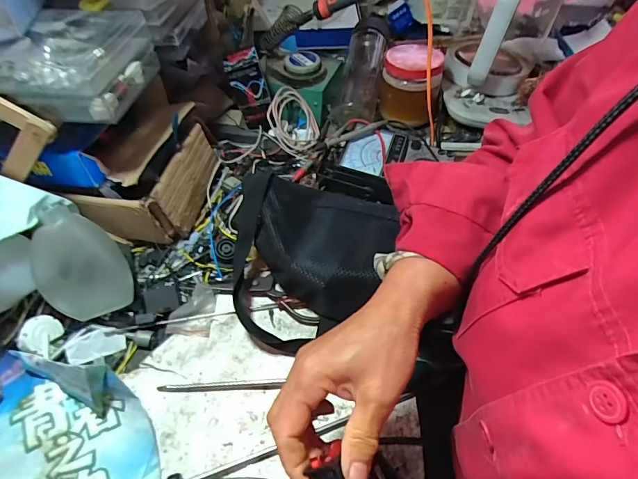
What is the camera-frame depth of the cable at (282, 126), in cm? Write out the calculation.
Edge pixels: (277, 90), (313, 146)
Real size parallel to the image plane: about 10.6 cm
Size in the image = sqrt((313 - 277)^2 + (146 - 90)^2) = 67 px
Focal length: about 400 px
Distance = focal length * real size / size in the image = 400 * 10.6 / 67 = 63.3 cm
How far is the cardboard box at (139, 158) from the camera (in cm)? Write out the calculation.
Edge pixels: (198, 101), (116, 236)
Real size parallel to the image plane: about 20.4 cm
Size in the image = sqrt((198 - 116)^2 + (236 - 101)^2) = 158 px
Distance = focal length * real size / size in the image = 400 * 20.4 / 158 = 51.6 cm
